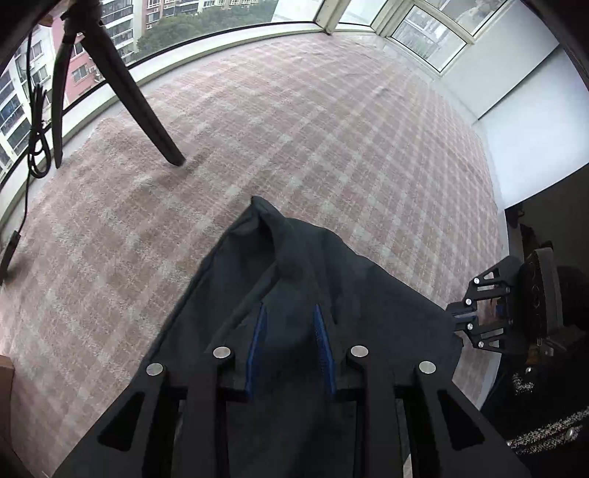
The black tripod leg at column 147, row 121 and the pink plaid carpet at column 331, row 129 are 216 mm apart.
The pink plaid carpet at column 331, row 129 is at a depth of 260 mm.
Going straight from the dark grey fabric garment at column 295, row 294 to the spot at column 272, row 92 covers 263 mm.
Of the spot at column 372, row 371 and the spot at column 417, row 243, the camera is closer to the spot at column 372, row 371.
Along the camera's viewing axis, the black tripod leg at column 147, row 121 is 132 mm out.
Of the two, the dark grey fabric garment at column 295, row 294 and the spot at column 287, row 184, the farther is the spot at column 287, row 184.
